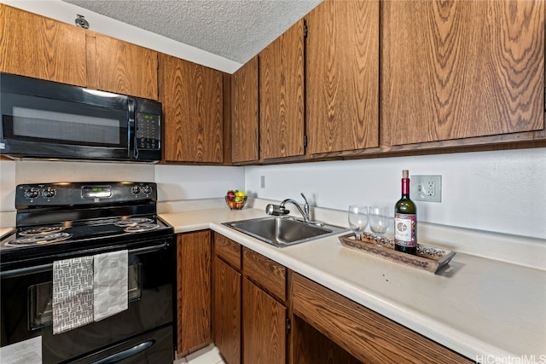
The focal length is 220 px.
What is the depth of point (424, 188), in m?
1.08
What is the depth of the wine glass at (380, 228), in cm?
103.7
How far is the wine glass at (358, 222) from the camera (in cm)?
107.5
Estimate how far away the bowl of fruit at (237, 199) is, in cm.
214.6
